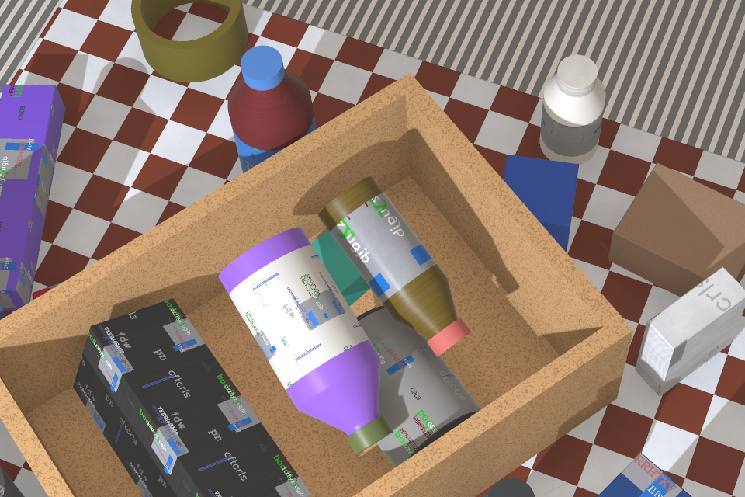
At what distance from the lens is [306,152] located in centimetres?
109.3

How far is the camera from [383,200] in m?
1.07

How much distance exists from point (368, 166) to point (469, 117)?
4.89 inches

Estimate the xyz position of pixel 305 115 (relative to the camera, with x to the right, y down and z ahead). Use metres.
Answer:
(-0.049, -0.098, 1.109)

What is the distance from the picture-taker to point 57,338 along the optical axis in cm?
107.7

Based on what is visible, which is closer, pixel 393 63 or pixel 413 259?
pixel 413 259

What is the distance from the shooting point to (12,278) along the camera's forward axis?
3.781ft

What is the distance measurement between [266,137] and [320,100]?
164 millimetres

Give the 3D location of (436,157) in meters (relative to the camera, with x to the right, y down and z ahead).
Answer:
(0.048, -0.068, 1.131)

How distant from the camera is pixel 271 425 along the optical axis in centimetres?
112.0

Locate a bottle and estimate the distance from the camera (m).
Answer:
(572,111), 1.152 m

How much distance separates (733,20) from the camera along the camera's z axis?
80.76 inches

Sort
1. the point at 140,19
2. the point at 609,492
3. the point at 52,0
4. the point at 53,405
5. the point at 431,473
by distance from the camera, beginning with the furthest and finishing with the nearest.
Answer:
the point at 52,0, the point at 140,19, the point at 53,405, the point at 431,473, the point at 609,492

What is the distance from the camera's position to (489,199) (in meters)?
1.08

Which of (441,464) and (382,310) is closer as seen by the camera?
(441,464)

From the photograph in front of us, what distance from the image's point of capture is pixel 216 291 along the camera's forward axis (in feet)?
3.83

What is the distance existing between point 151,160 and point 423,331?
30.8cm

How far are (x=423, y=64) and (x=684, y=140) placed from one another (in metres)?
0.79
